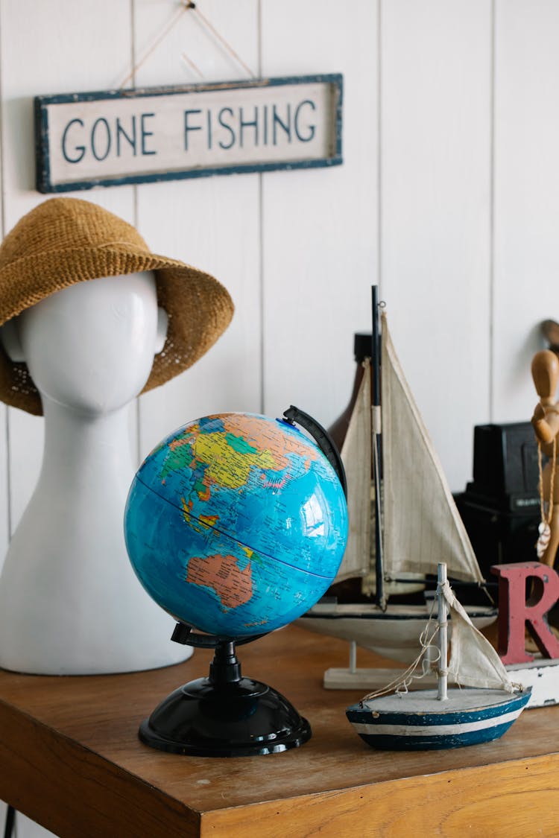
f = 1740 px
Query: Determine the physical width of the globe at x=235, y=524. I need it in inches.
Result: 7.8 inches
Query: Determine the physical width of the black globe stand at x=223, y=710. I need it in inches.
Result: 5.4 inches
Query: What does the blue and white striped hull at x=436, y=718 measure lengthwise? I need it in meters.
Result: 0.153 meters
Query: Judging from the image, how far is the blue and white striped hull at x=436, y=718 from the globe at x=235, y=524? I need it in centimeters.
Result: 25.9 centimeters
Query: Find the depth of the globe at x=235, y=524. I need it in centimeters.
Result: 151.9 centimeters
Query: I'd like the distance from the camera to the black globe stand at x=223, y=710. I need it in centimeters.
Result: 160.5 centimeters
